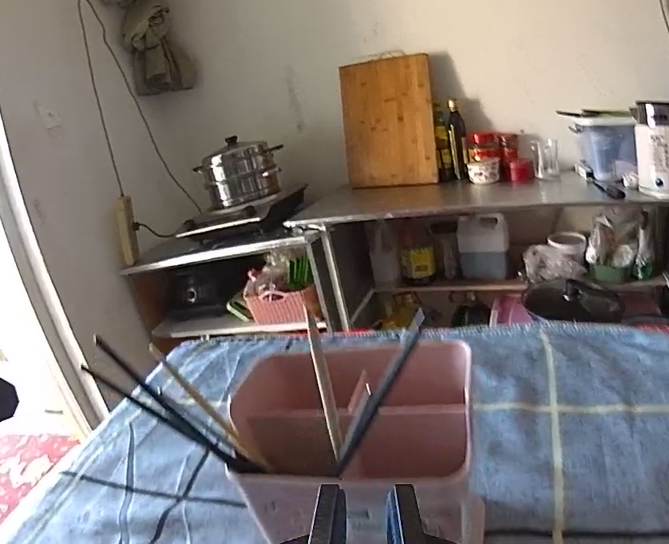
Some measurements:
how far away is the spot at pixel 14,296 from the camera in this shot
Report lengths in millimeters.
Roughly 1364 millimeters.
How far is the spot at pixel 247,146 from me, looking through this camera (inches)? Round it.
About 59 inches from the camera.
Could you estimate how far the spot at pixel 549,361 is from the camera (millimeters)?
The camera is 488 millimeters from the spot at pixel 549,361.
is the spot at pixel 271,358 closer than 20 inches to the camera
yep
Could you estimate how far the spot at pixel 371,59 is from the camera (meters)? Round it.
Around 1.57 meters.
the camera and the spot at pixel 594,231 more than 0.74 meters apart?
yep
